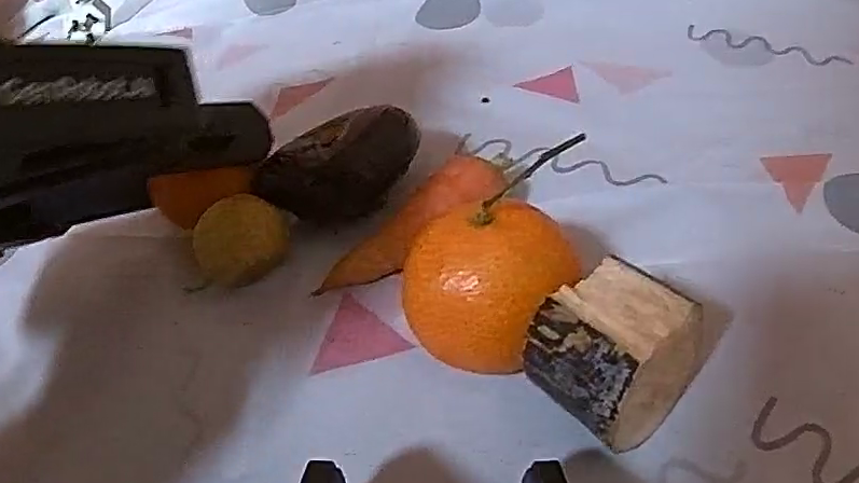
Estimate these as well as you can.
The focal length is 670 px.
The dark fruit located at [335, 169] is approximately 4.5 centimetres in width.
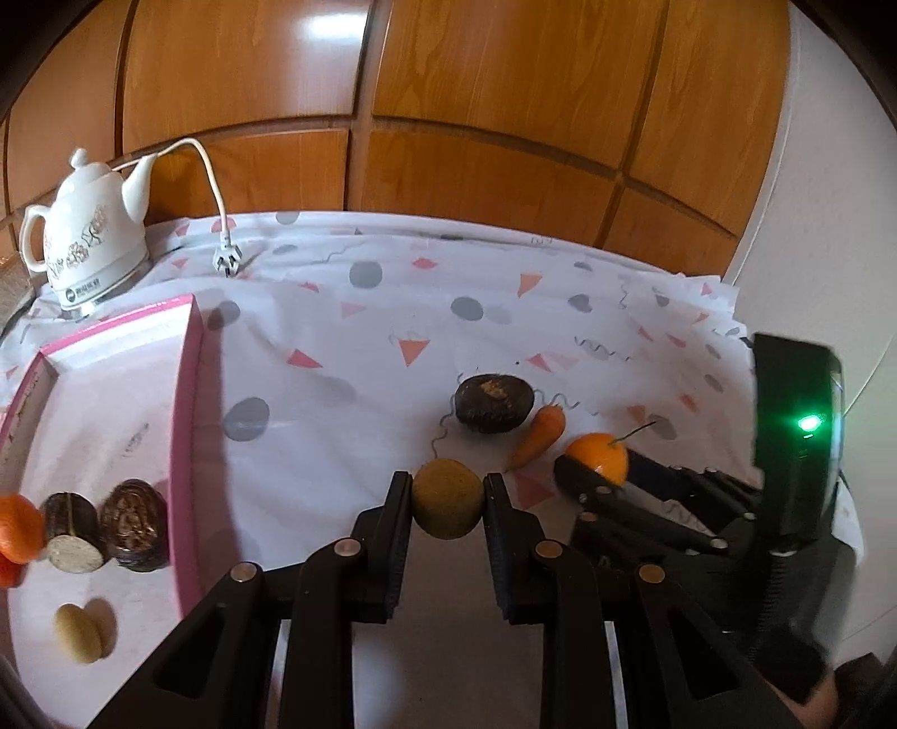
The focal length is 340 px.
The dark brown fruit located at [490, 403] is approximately 4.6 centimetres in width.
